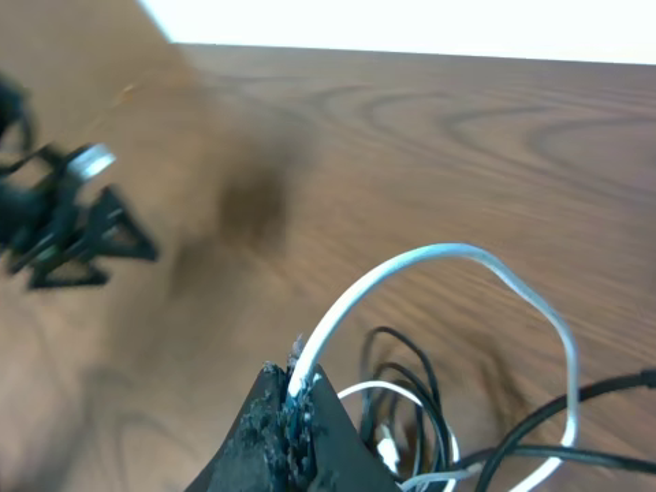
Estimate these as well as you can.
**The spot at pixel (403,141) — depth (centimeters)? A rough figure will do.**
about 51 cm

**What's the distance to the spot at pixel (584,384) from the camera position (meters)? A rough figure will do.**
about 0.32 m

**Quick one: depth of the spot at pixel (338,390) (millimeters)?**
about 384 mm

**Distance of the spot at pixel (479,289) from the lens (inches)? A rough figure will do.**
about 15 in

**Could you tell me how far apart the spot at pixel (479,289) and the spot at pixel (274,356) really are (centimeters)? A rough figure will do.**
about 19 cm

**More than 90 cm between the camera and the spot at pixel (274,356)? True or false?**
false

